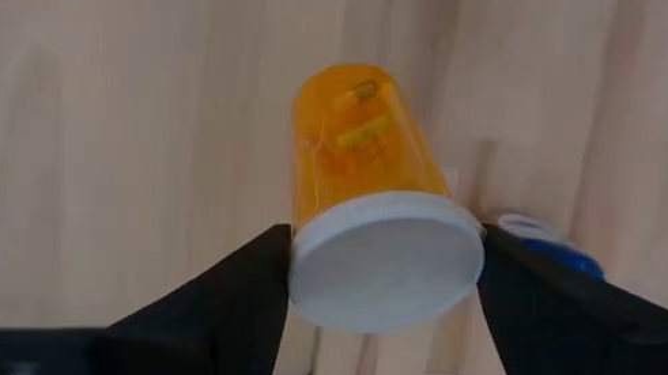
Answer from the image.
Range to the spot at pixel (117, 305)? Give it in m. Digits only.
0.205
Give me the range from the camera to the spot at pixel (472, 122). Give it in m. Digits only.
0.322
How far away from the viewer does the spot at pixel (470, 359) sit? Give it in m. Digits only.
0.367
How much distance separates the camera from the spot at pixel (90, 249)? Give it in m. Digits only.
0.199
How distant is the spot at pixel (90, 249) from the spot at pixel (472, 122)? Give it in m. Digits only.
0.256
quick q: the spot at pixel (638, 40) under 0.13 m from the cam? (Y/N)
N
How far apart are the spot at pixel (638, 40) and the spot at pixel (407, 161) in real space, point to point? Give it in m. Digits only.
0.286
